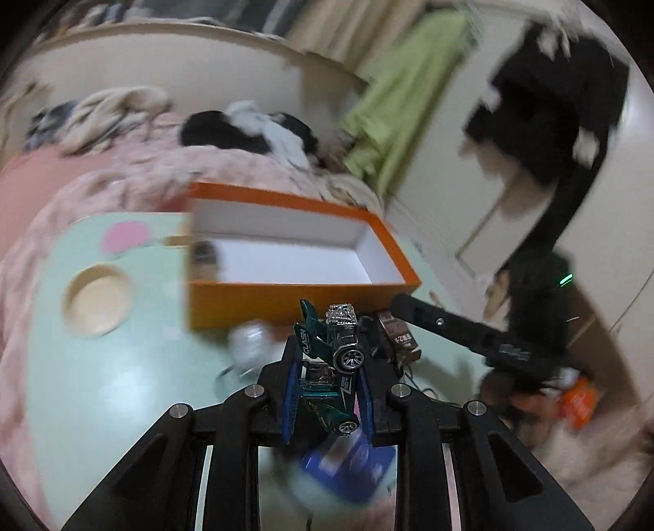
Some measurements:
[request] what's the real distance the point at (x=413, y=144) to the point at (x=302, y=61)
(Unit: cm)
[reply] 73.1 cm
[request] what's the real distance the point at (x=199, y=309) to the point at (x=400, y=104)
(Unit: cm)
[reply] 111.6 cm
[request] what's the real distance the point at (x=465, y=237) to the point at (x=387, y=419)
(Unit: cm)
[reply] 97.5 cm
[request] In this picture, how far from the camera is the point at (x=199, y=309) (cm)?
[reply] 17.2 cm
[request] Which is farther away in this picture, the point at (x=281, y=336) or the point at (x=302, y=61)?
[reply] the point at (x=302, y=61)
